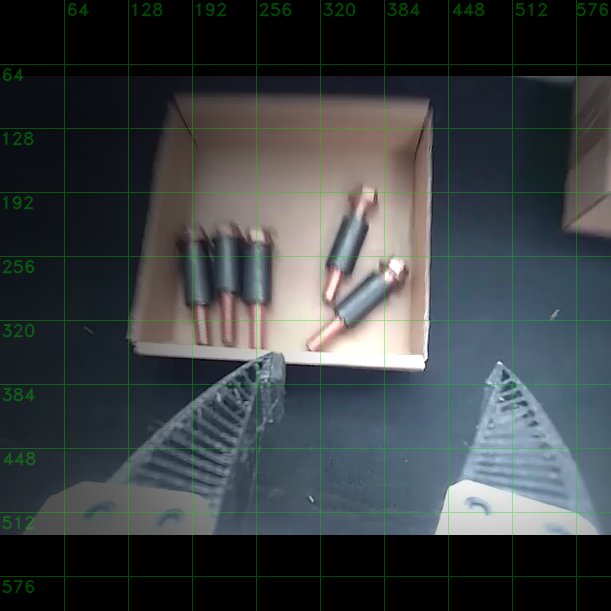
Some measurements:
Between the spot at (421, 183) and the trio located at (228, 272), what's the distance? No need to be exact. 0.13m
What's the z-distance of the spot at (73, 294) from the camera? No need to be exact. 0.30m
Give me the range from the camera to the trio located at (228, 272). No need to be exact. 0.27m
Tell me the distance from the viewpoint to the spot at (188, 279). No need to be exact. 0.27m
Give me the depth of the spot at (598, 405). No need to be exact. 0.25m
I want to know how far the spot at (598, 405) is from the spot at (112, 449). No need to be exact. 0.29m
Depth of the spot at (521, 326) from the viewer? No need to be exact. 0.27m
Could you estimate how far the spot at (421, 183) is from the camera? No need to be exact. 0.27m
